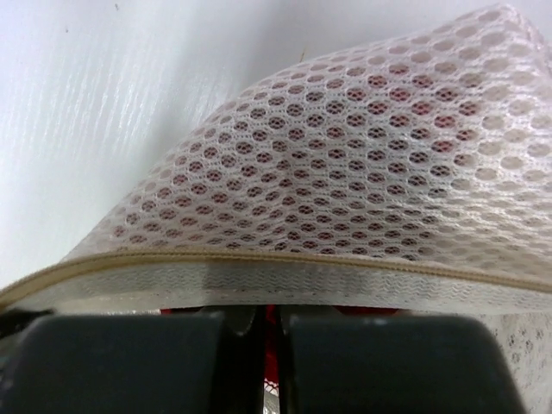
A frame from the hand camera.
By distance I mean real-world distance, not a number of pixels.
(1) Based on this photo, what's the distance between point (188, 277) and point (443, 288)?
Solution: approximately 2.6 inches
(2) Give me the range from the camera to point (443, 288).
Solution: approximately 3.4 inches
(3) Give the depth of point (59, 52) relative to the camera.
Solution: approximately 6.0 inches
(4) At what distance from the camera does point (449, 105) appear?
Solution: approximately 4.0 inches
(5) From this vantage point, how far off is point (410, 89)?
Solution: approximately 4.1 inches
